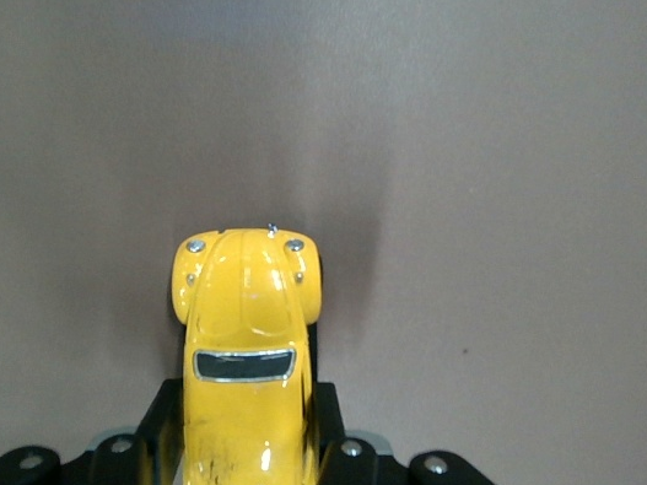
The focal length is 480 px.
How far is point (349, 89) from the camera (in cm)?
16.1
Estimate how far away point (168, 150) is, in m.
0.16
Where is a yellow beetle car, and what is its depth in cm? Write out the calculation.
Position in the image: (244, 364)
Opposite edges: (183, 376), (312, 376)
Apparent span = 312 - 183 = 129 px
Actual span ≈ 3.7 cm
Depth = focal length × actual span / apparent span = 480 × 3.7 / 129 = 13.8 cm
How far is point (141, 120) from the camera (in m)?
0.16
